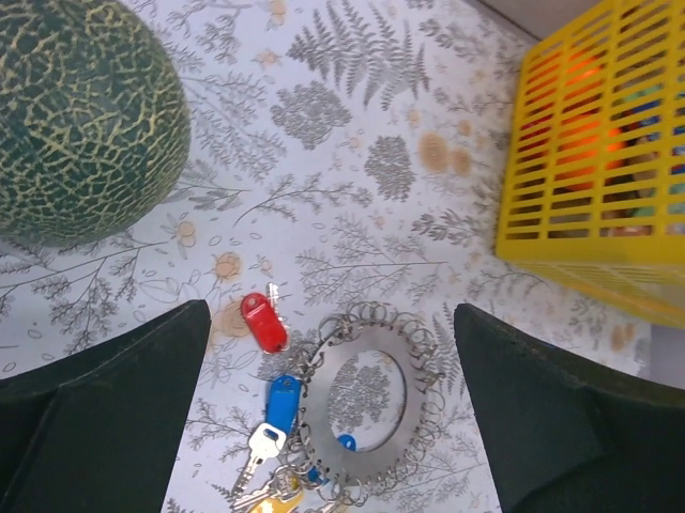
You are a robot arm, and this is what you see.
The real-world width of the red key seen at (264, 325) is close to 2cm.
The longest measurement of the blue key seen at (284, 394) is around 4cm.
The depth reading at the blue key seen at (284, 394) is 31cm.
